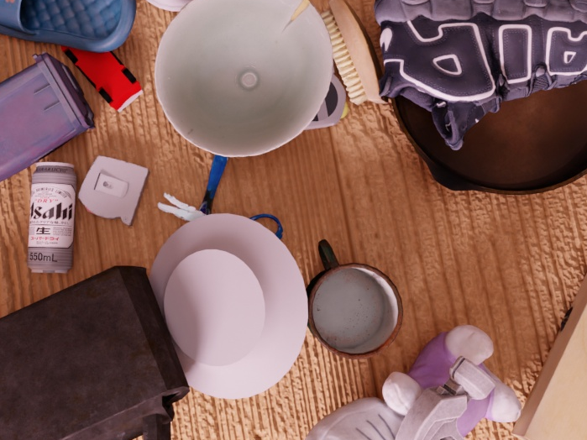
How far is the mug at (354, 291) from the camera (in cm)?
72.7
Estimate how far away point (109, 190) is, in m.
0.76
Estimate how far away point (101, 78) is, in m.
0.78
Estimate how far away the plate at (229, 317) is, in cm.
71.8
